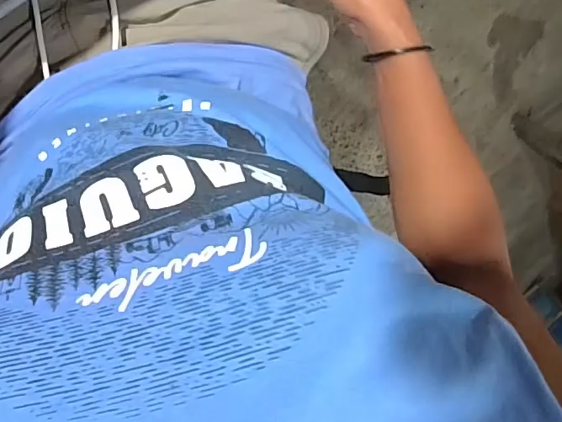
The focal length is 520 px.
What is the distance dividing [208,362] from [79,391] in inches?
2.00

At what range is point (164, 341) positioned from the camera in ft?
0.645

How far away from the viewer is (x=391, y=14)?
371mm

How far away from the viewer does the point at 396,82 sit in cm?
39.3

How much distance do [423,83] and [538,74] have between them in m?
1.521

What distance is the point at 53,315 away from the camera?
0.667 feet

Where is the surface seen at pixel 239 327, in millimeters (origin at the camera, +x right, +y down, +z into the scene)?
(-15, 46, 202)

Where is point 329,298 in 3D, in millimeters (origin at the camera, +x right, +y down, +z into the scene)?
(20, 36, 211)

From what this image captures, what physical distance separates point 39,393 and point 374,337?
132 mm

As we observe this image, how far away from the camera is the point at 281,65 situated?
0.452m

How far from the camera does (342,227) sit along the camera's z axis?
0.803 ft

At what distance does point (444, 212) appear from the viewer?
38.9cm

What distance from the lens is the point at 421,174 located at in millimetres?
397

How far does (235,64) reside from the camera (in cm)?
41.4

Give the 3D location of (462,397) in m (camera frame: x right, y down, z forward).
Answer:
(0.075, 0.077, 0.193)
